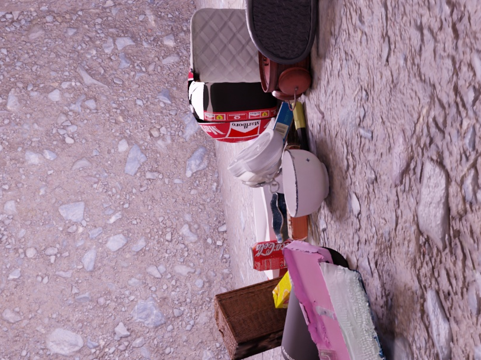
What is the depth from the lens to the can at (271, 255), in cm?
119.1
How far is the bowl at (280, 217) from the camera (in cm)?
112.8
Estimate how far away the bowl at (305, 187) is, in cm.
90.5
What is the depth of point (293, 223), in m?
1.015
